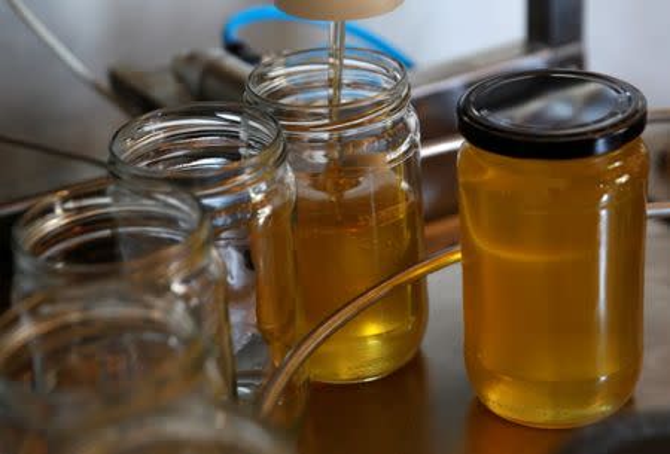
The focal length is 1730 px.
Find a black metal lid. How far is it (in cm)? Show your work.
Location: (551, 115)
Opposite edges: (459, 116), (645, 113)
Size in pixels = sqrt((645 - 459)^2 + (116 - 113)^2) = 186 px
Actual size: about 8.0 cm
Distance from the camera = focal length * actual size / size in pixels = 1730 * 8.0 / 186 = 74.4 cm
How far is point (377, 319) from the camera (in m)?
0.841
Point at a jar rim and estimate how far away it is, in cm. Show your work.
Location: (104, 207)
Opposite edges: (12, 234), (207, 219)
Size in pixels = sqrt((207 - 12)^2 + (234 - 219)^2) = 196 px
Actual size: about 8.2 cm
Distance from the camera = focal length * actual size / size in pixels = 1730 * 8.2 / 196 = 72.4 cm
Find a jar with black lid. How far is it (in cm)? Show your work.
Location: (554, 243)
Opposite edges: (551, 70), (554, 424)
Size in pixels = sqrt((554 - 551)^2 + (424 - 70)^2) = 354 px
Actual size: about 15.7 cm
Distance from the camera = focal length * actual size / size in pixels = 1730 * 15.7 / 354 = 76.7 cm
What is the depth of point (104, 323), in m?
0.687
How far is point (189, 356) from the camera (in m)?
0.637
